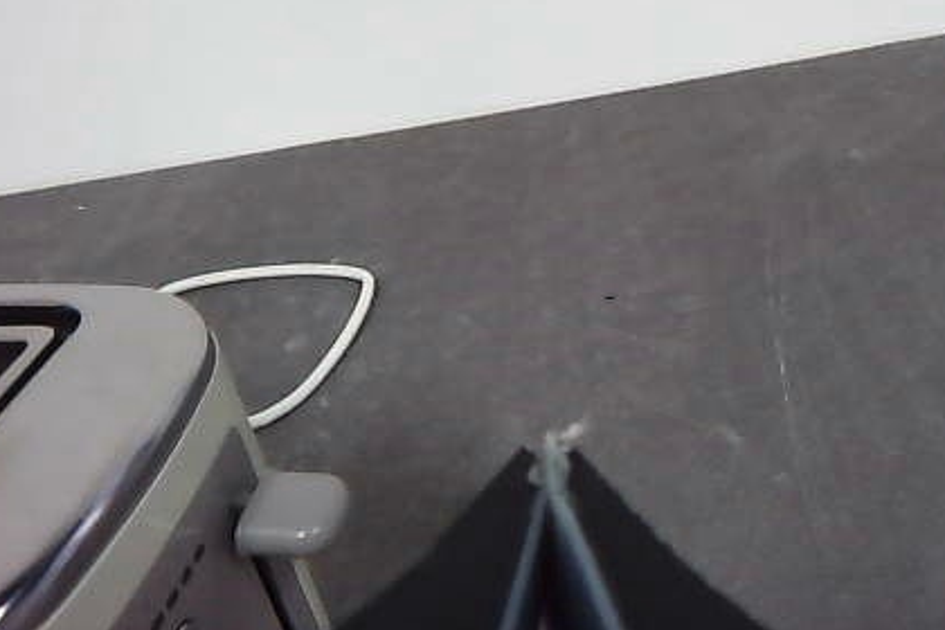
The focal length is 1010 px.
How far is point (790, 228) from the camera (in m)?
0.615
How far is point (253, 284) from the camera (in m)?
0.650
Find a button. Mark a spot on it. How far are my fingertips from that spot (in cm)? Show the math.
Where the fingertips would meet: at (563, 467), depth ≈ 13.4 cm
Button: at (291, 514), depth ≈ 29.5 cm
Ahead = object depth - fingertip depth = 29.5 - 13.4 = 16.1 cm
Right of the fingertips ≈ -7.9 cm
Down from the fingertips ≈ 4.5 cm
Total distance = √(ahead² + right² + down²) = √(16.1² + (-7.9)² + 4.5²) = 18.5 cm
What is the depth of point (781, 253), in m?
0.596
